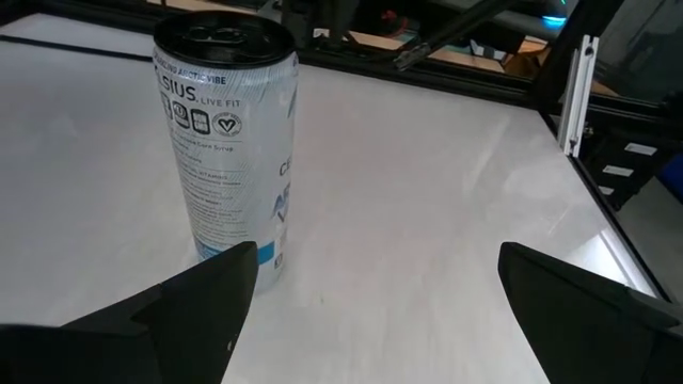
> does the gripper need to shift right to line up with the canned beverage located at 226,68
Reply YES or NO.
NO.
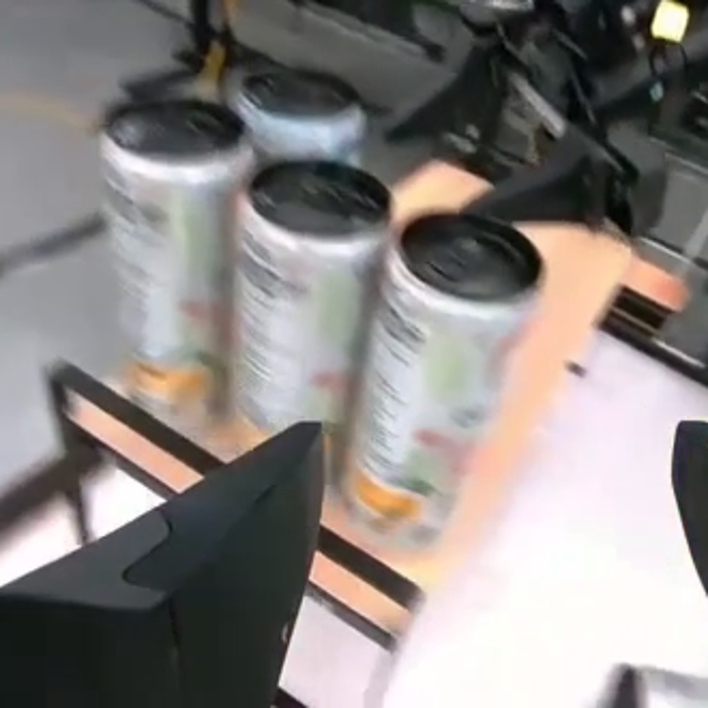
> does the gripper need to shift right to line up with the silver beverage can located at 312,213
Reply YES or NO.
NO.
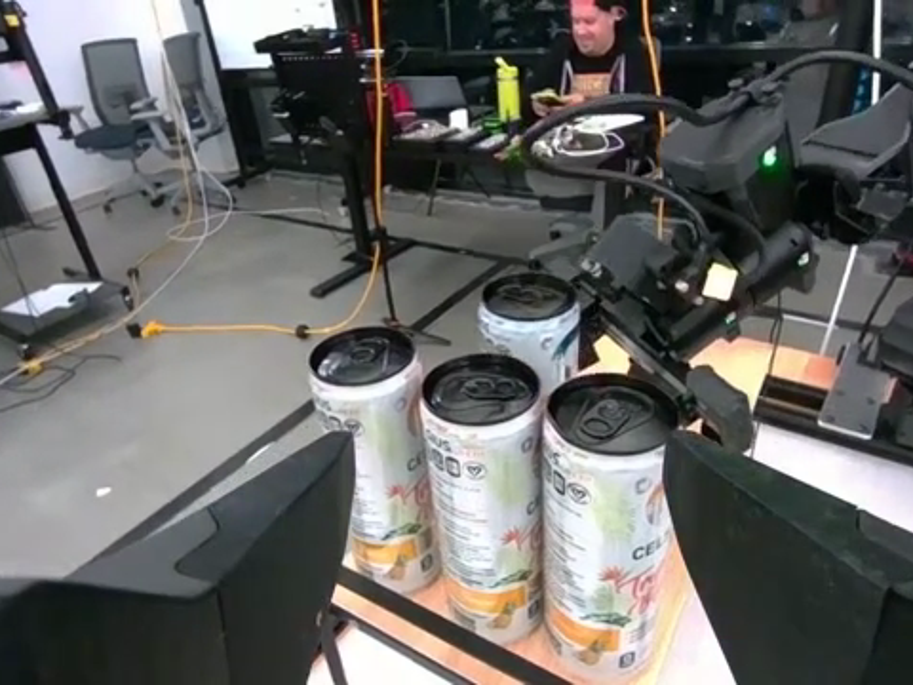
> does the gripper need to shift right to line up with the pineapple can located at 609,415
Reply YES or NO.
YES.
